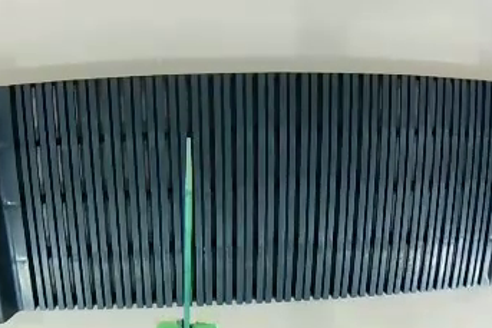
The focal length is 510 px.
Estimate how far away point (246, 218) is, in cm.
38.1
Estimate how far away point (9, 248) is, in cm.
37.9
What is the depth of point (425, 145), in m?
0.37
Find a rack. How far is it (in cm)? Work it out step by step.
Position in the image: (334, 185)
Endpoints: (243, 74), (257, 302)
Apparent size = √((257 - 243)² + (302 - 74)²) = 228 px
Actual size ≈ 17.7 cm
Depth = focal length × actual size / apparent size = 510 × 17.7 / 228 = 39.6 cm
